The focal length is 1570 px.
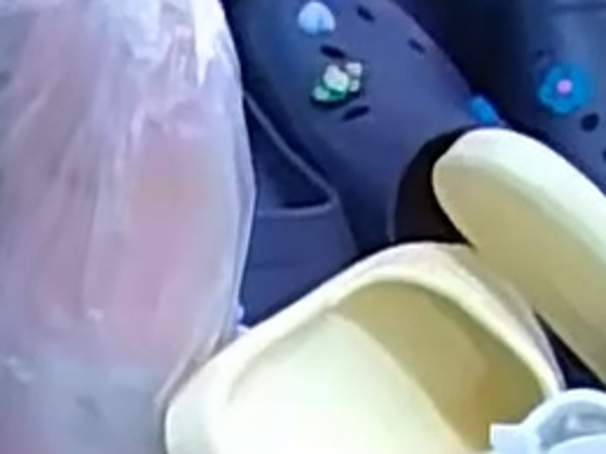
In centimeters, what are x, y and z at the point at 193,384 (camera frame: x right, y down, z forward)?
(-3.8, 5.5, 55.0)

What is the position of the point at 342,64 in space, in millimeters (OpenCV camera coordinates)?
(20, -79, 768)

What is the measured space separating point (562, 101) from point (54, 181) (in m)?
0.329

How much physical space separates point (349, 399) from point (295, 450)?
0.045m

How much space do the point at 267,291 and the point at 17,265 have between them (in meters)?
0.125

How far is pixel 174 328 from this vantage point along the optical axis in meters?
0.538

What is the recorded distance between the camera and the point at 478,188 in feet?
2.167

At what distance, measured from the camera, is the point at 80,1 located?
1.683ft

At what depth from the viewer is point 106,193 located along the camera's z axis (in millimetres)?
519

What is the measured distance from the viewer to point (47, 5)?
1.692ft

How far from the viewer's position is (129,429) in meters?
0.561

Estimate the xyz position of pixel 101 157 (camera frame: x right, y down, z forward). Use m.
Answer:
(-0.065, -0.022, 0.520)

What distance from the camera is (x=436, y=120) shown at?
0.723 metres

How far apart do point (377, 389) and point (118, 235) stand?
0.493 ft

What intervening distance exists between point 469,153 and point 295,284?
90 mm

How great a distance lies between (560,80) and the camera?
786 mm

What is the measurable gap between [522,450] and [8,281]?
0.200m

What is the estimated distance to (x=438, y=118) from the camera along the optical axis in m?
0.727
